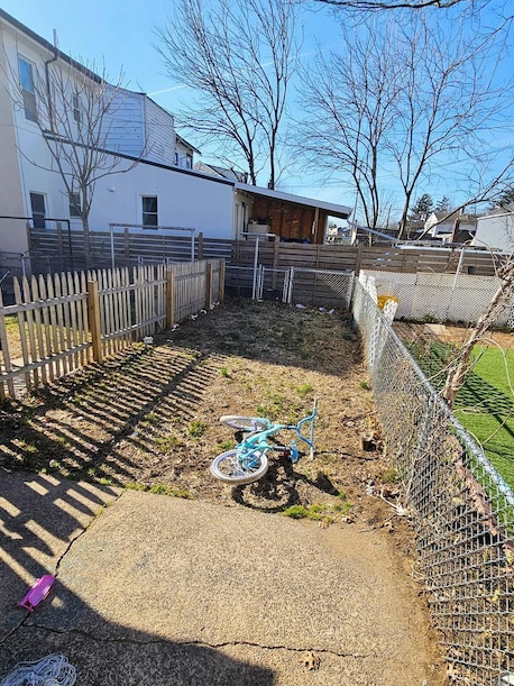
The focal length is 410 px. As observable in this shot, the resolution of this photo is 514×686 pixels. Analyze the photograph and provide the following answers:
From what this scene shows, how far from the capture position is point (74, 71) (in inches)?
658

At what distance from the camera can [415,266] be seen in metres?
15.3

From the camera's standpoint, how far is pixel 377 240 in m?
25.4

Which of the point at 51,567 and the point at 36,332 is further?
the point at 36,332

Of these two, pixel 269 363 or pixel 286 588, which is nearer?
pixel 286 588

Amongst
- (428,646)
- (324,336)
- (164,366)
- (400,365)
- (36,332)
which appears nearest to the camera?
(428,646)

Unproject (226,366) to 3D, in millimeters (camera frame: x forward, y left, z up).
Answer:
(7319, 559, -453)

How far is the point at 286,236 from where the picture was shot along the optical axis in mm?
22301

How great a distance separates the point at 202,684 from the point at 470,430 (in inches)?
185

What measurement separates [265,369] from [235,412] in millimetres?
1986

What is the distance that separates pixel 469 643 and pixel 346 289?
13166 mm

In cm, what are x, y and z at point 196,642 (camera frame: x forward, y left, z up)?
(219, 34, -172)

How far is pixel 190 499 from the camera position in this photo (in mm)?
3559

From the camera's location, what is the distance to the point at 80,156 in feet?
50.4

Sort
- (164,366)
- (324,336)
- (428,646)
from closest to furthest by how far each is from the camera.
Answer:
1. (428,646)
2. (164,366)
3. (324,336)

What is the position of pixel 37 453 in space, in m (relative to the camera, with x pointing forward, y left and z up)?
(4.02, 2.23, -1.13)

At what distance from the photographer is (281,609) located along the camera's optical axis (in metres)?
2.48

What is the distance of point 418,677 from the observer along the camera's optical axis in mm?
2110

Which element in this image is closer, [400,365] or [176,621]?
[176,621]

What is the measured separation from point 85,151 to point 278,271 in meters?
7.34

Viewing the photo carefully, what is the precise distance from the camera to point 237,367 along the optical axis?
7326 mm

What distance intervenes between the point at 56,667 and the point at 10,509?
161 centimetres

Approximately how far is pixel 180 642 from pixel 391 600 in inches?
55.5
